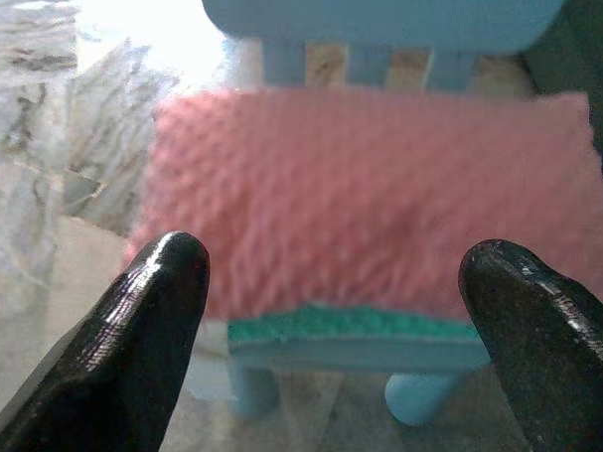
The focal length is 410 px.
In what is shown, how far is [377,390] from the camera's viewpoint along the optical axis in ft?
2.161

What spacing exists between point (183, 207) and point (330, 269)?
12.2 centimetres

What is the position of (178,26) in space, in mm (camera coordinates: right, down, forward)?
(-362, -588, 1204)

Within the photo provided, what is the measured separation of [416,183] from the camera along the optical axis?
30.2 cm

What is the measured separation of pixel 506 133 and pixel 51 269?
2.626ft

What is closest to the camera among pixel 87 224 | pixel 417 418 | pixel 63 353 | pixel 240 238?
pixel 63 353

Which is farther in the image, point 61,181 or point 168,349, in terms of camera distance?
point 61,181

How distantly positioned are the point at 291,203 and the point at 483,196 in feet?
0.471

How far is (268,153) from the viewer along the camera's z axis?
321mm

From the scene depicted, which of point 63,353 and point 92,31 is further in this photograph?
point 92,31

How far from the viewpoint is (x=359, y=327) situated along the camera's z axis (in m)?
0.341

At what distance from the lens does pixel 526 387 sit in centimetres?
7.7

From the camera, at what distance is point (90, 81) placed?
3.495 ft

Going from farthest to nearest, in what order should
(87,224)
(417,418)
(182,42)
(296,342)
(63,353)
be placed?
(182,42), (87,224), (417,418), (296,342), (63,353)

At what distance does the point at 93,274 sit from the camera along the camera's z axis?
77.3 centimetres

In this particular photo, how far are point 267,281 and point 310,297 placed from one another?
0.110ft

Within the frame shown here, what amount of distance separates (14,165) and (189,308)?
1039mm

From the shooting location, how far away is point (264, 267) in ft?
0.971

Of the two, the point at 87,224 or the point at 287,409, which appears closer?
the point at 287,409

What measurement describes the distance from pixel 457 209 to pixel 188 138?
226 mm

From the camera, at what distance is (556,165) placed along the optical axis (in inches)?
12.67

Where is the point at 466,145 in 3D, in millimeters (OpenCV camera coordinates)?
(135, -65, 327)

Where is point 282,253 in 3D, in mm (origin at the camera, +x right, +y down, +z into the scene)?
(-13, 20, 293)
